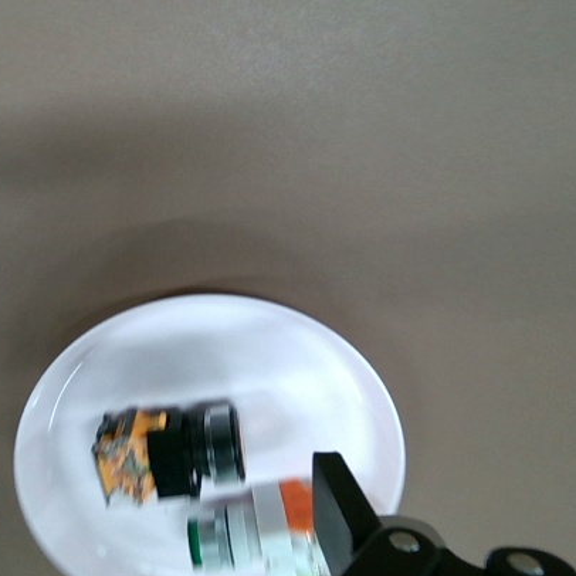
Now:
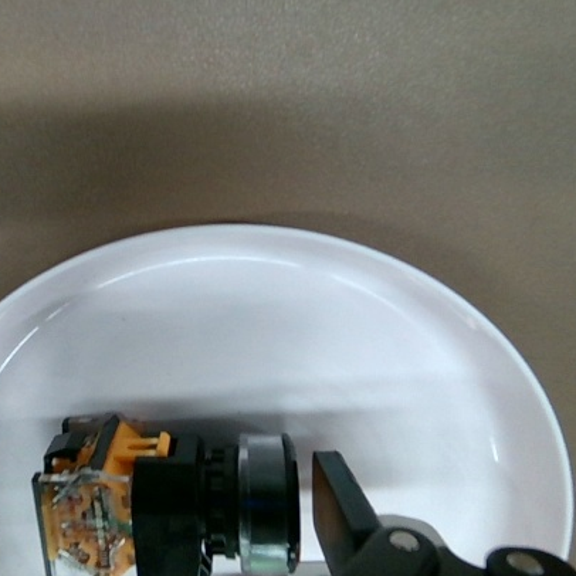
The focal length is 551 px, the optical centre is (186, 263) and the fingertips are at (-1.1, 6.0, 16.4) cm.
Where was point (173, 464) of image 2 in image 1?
[168, 430]
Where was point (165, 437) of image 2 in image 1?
[163, 416]
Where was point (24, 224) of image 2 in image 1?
[67, 304]
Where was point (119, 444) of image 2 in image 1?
[137, 424]
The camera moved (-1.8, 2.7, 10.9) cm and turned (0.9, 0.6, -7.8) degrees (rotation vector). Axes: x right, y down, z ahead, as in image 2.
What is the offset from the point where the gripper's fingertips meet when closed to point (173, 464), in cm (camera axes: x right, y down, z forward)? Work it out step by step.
In image 1: (168, 430)
Lens distortion: small
With the camera's turn undone = (168, 430) rotated by (-0.9, -0.6, 7.8) degrees = (139, 435)
Parallax in x = 139 − 173 = -34 px
Pixels from centre = 139 − 186 = -47 px
Depth = (focal length × move right − pixels from centre × move ahead) / parallax = (551 × (-1.8) − (-47) × 10.9) / (-34) = (-991.8 − (-512.3)) / (-34) = -479.5 / (-34) = 14.1 cm
Right of the camera = (x − centre x) × depth / focal length = (173 − 186) × 14.1 / 551 = -0.3 cm
Down from the camera = (y − centre y) × depth / focal length = (464 − 263) × 14.1 / 551 = 5.1 cm
Offset = (right, down, depth) − fingertips = (-0.3, 5.1, 14.1) − (-1.1, 6.0, 16.4) = (0.8, -0.9, -2.3) cm
If I closed now, would that point be between the fingertips? maybe
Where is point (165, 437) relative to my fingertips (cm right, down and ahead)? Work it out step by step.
In image 1: (163, 416)
Lens distortion: small
With the camera's turn undone = (163, 416) rotated by (-0.9, -0.6, 7.8) degrees = (136, 420)
Parallax in x = 136 − 165 = -29 px
Pixels from centre = 136 − 186 = -50 px
Depth = (focal length × move right − pixels from centre × move ahead) / parallax = (551 × (-1.8) − (-50) × 10.9) / (-29) = (-991.8 − (-545)) / (-29) = -446.8 / (-29) = 15.4 cm
Right of the camera = (x − centre x) × depth / focal length = (165 − 186) × 15.4 / 551 = -0.6 cm
Down from the camera = (y − centre y) × depth / focal length = (437 − 263) × 15.4 / 551 = 4.9 cm
Offset = (right, down, depth) − fingertips = (-0.6, 4.9, 15.4) − (-1.1, 6.0, 16.4) = (0.5, -1.1, -1.0) cm
If I closed now, would that point be between the fingertips? maybe
